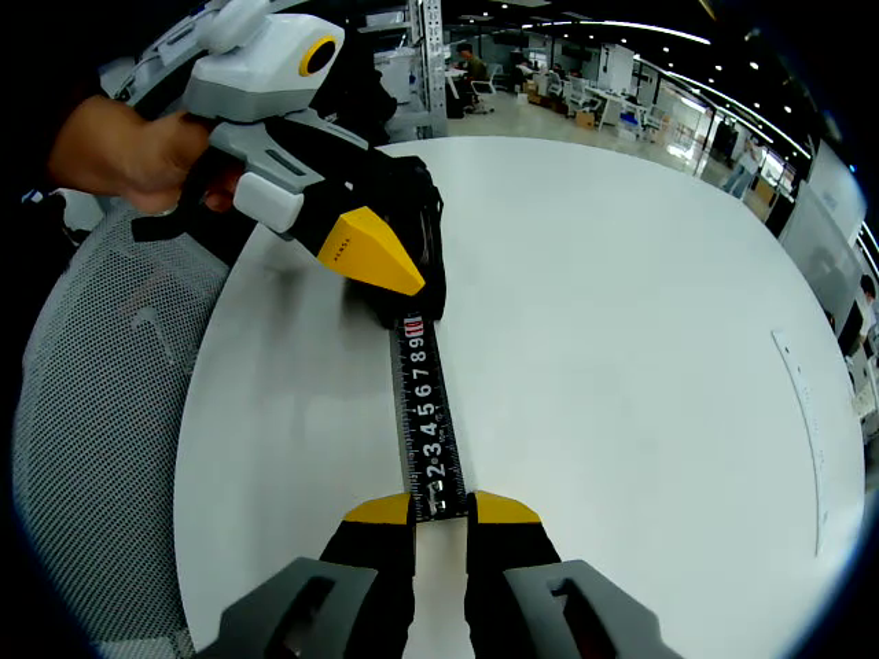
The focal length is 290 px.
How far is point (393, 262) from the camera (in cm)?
12.6
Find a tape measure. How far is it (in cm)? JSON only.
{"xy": [437, 490], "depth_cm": 10.6}
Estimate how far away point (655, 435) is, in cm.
12.9
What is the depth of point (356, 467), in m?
0.135
